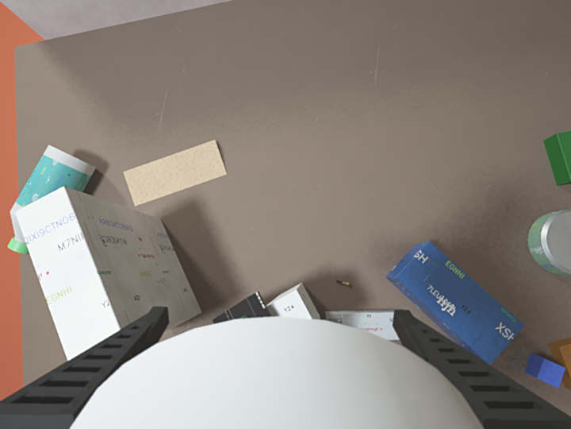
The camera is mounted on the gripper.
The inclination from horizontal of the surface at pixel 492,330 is 0°.
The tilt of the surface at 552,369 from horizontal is 0°.
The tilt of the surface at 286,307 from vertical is 90°.
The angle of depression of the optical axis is 80°.
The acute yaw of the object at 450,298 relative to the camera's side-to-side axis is 44°.
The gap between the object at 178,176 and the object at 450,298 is 276 mm.
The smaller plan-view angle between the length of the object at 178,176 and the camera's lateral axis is 18°.
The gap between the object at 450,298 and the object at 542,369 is 56 mm.
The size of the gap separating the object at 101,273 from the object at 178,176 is 32 mm.
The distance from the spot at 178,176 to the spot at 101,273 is 240 mm.
